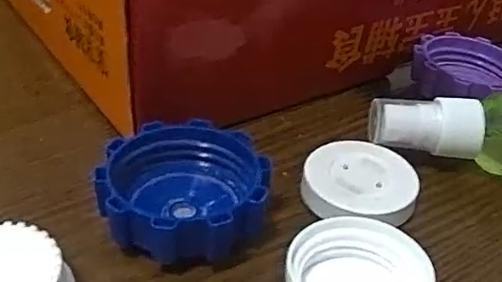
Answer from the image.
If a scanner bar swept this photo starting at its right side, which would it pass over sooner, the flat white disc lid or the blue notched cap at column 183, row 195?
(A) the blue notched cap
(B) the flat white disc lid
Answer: B
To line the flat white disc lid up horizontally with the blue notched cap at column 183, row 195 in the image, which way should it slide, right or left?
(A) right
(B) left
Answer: B
